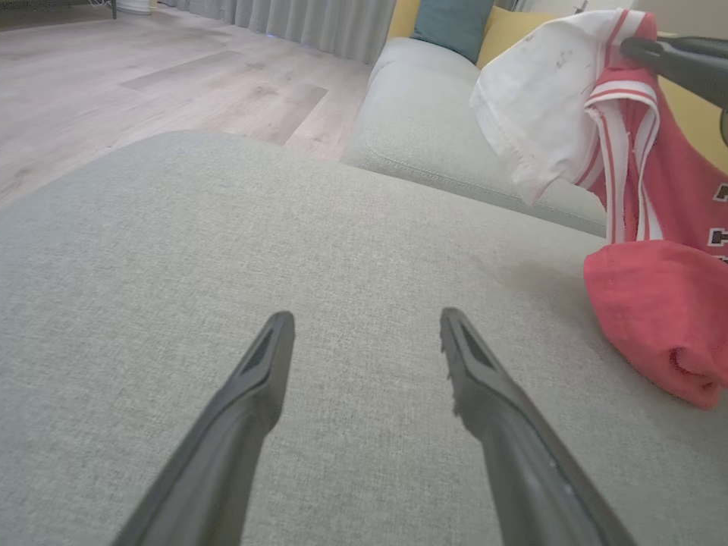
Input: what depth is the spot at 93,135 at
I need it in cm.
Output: That's 112.8cm.
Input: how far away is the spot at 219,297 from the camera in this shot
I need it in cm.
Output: Its depth is about 23.1cm.
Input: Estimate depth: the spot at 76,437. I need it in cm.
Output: The depth is 15.7cm.
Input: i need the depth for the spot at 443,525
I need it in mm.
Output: Maybe 165mm.
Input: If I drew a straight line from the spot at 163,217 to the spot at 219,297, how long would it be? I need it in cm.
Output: Around 10.0cm.
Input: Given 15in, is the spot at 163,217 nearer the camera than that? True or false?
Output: true
